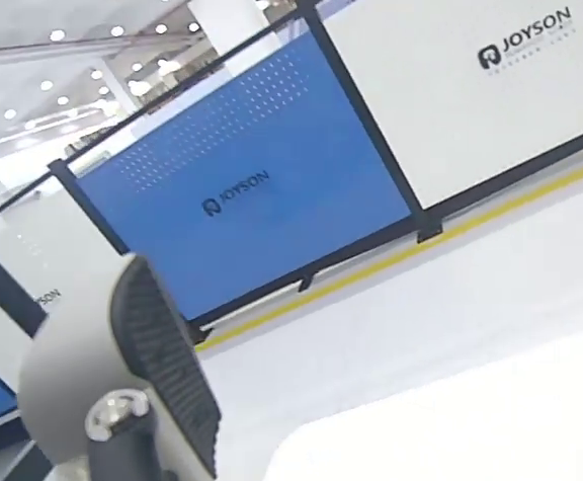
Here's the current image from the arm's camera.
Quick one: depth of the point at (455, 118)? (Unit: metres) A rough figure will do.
2.12 metres
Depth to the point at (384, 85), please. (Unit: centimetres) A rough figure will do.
212 centimetres
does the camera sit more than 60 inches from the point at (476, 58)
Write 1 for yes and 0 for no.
1
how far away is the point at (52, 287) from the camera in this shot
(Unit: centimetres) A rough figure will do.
282 centimetres
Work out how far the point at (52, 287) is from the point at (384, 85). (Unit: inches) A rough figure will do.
80 inches
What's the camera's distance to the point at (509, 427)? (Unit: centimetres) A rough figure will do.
29 centimetres
